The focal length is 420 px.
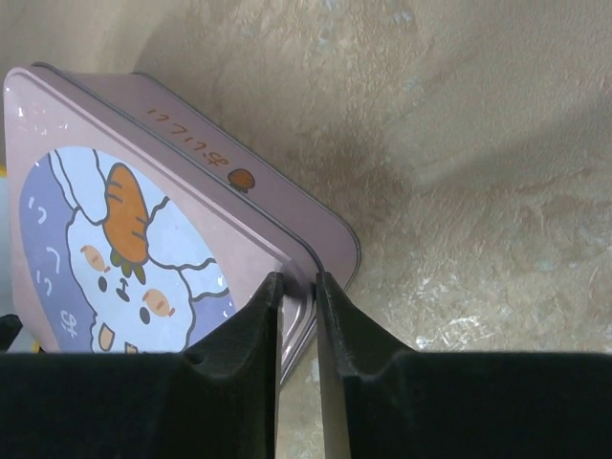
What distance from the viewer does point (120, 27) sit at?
0.242m

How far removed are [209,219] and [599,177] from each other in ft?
0.456

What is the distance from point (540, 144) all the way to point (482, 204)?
0.096ft

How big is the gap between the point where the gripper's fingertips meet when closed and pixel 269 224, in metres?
0.025

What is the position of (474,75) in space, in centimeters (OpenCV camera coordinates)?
(6.2, -5.6, 15.2)

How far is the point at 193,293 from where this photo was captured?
7.04 inches

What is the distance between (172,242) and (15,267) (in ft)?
0.499

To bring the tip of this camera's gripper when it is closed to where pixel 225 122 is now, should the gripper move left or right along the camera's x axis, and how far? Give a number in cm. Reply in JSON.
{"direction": "left", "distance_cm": 4.1}

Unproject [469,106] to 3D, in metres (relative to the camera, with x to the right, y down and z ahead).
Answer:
(0.061, -0.046, 0.156)

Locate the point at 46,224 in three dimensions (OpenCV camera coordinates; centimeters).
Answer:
(-13.9, -0.3, 22.1)

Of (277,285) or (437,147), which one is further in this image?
(437,147)

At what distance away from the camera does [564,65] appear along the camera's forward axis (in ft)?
0.451

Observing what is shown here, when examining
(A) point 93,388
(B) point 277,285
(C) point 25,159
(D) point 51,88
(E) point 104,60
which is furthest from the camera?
(E) point 104,60

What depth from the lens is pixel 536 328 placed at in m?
0.165

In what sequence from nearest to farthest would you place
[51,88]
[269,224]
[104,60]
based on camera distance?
1. [269,224]
2. [51,88]
3. [104,60]

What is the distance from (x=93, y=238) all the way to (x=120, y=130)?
0.063m

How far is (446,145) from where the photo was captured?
0.540 ft

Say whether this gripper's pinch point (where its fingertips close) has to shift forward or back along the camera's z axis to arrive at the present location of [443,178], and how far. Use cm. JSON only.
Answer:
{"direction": "forward", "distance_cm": 1.9}

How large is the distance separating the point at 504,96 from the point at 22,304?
0.994 ft

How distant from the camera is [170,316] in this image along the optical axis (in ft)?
0.630

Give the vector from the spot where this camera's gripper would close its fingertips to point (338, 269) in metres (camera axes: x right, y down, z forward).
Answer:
(0.016, 0.000, 0.031)

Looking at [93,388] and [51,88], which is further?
[51,88]

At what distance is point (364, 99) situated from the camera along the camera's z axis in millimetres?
177

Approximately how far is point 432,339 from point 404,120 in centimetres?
9.9

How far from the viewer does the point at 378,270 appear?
0.196 meters

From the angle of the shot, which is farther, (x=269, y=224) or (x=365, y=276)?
(x=365, y=276)

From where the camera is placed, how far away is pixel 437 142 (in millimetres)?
166
